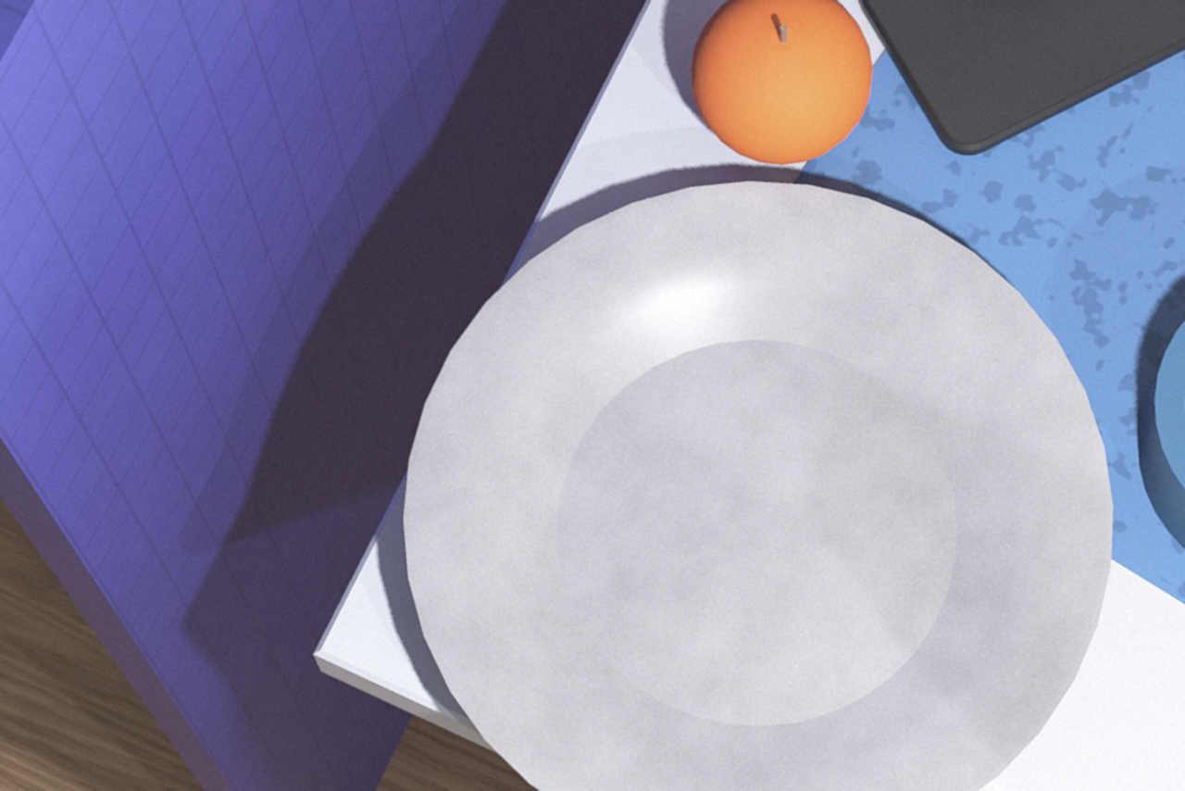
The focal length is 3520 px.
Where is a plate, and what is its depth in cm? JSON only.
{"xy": [758, 505], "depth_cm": 117.7}
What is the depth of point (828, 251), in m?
1.190
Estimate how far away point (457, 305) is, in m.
1.533
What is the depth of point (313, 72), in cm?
116.7
